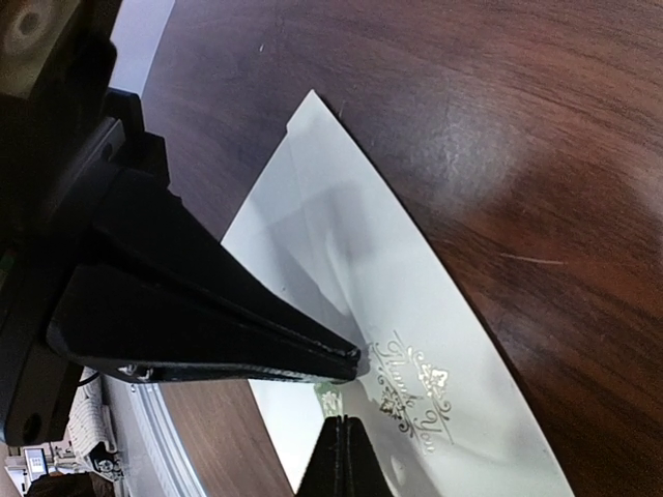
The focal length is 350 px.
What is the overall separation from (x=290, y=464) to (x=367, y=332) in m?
0.078

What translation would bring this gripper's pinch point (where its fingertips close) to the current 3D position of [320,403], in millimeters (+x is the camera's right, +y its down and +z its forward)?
(-7, 3, 28)

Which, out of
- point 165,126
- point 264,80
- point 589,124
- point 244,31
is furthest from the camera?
point 165,126

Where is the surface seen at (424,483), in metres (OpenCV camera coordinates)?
(0.026, 0.070, 0.085)

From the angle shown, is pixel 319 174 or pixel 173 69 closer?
pixel 319 174

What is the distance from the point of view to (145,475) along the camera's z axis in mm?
357

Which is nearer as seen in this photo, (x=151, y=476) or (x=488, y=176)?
(x=488, y=176)

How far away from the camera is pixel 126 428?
423 mm

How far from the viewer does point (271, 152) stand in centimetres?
15.0

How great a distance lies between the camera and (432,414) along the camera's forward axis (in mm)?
87

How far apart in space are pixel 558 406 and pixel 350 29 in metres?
0.140

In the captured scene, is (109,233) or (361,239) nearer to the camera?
(109,233)

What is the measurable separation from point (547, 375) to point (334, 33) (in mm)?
138

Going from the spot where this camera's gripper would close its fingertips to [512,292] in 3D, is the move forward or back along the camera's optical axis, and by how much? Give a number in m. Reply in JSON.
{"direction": "back", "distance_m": 0.017}

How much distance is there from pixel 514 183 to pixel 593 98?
0.029 m

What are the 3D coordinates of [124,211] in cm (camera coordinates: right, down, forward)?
(-4.8, -0.8, 7.0)

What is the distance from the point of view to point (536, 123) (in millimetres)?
71

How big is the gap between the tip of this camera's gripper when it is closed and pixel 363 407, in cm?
1.4

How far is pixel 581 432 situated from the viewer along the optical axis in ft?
0.191

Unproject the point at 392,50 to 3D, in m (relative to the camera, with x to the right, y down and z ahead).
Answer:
(0.019, -0.065, 0.104)

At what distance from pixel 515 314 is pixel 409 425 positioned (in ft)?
0.148

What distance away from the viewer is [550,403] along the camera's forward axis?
0.213 feet

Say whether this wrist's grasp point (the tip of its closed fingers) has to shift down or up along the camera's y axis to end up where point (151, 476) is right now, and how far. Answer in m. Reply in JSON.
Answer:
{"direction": "down", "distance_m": 0.228}

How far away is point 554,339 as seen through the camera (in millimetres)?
67

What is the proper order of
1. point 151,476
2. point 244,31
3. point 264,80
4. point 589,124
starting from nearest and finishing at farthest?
point 589,124, point 264,80, point 244,31, point 151,476

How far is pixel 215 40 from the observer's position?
0.221 meters

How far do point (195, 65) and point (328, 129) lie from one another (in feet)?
0.661
